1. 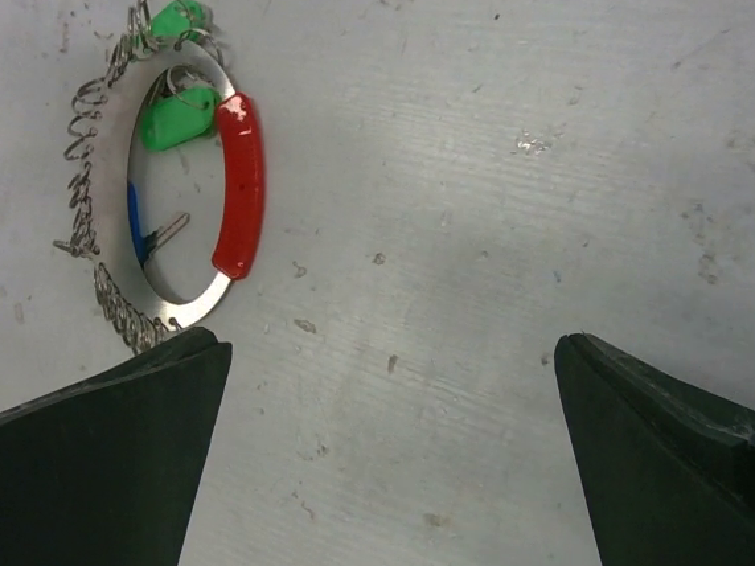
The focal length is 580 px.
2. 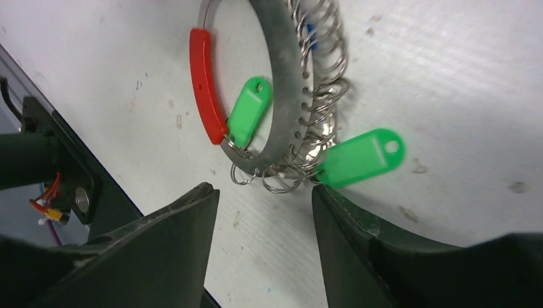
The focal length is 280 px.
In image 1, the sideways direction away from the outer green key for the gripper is right.
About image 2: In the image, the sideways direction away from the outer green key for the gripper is left.
